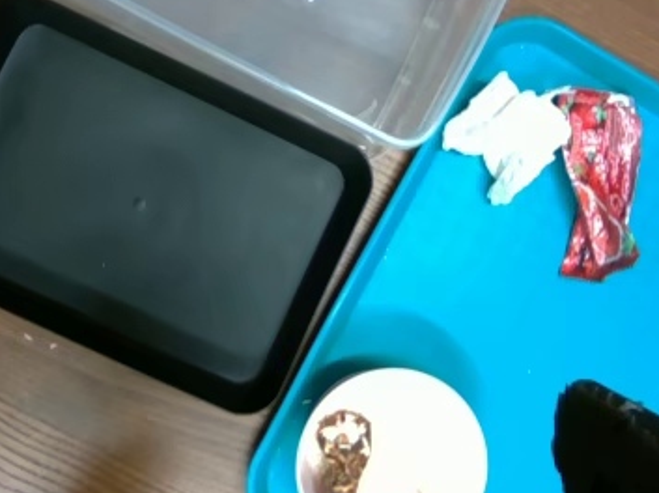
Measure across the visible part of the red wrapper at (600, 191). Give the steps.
Real span ≈ 13.0 cm
Opposite edges: (597, 93), (603, 277)
Span in pixels = √((603 − 597)² + (277 − 93)²) = 184 px
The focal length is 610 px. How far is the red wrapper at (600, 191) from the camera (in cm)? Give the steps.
Distance from the camera = focal length × real span ÷ span in pixels = 610 × 13.0 ÷ 184 = 43.1 cm
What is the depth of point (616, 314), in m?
0.44
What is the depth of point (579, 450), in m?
0.09
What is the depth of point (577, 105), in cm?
42.1
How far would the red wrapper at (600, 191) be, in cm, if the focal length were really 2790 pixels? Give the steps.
Distance from the camera = focal length × real span ÷ span in pixels = 2790 × 13.0 ÷ 184 = 197.1 cm
